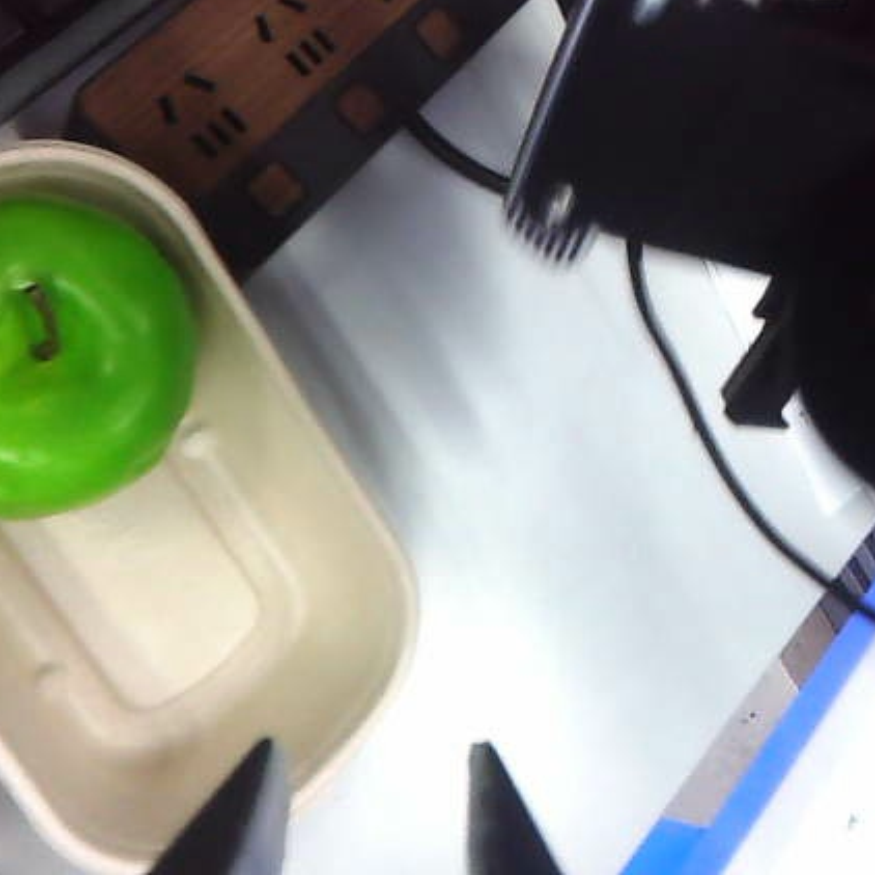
After mirroring the image horizontally, which of the two has the larger x coordinate, the green apple at pixel [19, 355] or the power strip at pixel [258, 98]?
The green apple
A guess about which side of the green apple at pixel [19, 355] the power strip at pixel [258, 98] is on turned out correct. Which side was guessed, left or right?
Right
